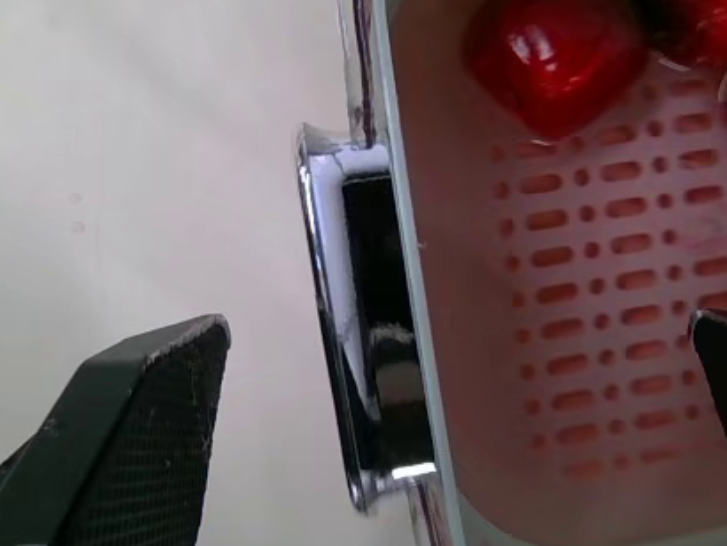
Query: How far away does point column 649, row 358 sit from the point where this was shot?
Result: About 14.9 cm.
Query: From the viewpoint of this shot, is point column 217, row 169 under 20 cm away? Answer yes or no.
Result: yes
Query: For this image, determine the depth of point column 534, row 254.
Result: 14.8 cm.
Query: Compare the depth of point column 20, row 119 and point column 378, row 11. Which is farther?
Result: Point column 20, row 119 is deeper.
Query: From this vantage point, how far off is point column 626, row 27?
Result: I'd estimate 12.9 cm.
